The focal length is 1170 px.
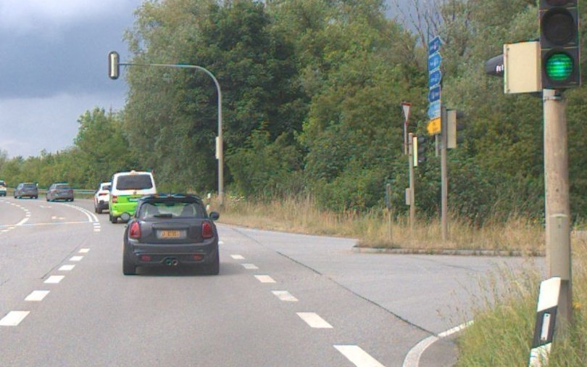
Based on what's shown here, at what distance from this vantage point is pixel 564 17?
130 ft

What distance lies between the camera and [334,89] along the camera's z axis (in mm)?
59854

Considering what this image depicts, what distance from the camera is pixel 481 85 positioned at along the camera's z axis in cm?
4346

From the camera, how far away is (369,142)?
4789cm

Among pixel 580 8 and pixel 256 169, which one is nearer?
pixel 580 8

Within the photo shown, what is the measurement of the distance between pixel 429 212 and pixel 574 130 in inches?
201

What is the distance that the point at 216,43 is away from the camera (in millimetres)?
60650

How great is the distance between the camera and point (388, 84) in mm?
58151

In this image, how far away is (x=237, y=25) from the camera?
61.5 metres

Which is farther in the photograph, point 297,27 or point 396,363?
point 297,27

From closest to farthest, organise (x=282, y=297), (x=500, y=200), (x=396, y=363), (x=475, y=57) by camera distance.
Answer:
(x=396, y=363), (x=282, y=297), (x=500, y=200), (x=475, y=57)

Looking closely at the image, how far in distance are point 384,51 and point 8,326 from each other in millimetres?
59274

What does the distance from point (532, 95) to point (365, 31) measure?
2313 centimetres

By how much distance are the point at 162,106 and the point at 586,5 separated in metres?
29.9

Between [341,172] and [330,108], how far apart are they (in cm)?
1161

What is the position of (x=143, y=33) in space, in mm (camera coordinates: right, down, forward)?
(-9275, -8932, 72182)

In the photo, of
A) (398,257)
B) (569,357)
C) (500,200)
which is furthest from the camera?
(500,200)

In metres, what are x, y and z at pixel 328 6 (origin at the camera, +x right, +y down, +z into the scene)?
(2.13, -10.51, 73.56)

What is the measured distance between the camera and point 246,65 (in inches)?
2298

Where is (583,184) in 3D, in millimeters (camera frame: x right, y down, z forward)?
(9100, 30, 38467)

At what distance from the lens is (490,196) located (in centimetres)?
4031

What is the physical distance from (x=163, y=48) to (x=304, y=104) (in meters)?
10.9

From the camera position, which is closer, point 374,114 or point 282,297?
point 282,297
